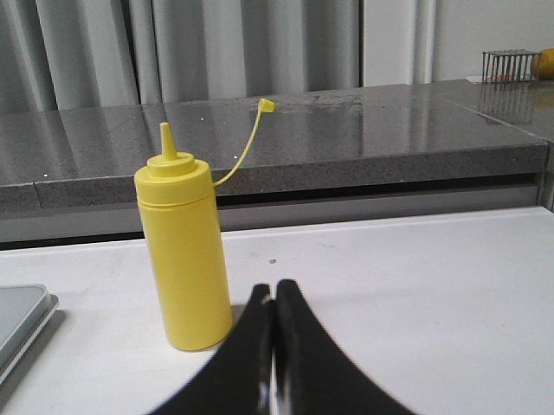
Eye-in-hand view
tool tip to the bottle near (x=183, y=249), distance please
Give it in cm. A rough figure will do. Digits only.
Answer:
24
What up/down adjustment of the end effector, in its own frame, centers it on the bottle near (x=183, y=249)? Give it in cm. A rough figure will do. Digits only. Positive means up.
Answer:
-9
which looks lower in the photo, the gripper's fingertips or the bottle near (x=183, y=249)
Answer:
the gripper's fingertips
